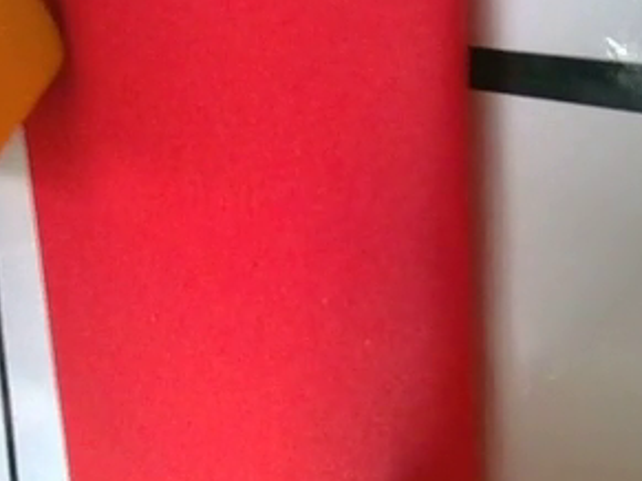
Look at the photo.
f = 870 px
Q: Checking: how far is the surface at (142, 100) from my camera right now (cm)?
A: 11.7
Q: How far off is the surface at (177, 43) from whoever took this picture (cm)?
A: 10.9
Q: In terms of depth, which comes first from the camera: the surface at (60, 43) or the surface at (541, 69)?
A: surface at (541, 69)
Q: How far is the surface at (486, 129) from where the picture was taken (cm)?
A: 8.2
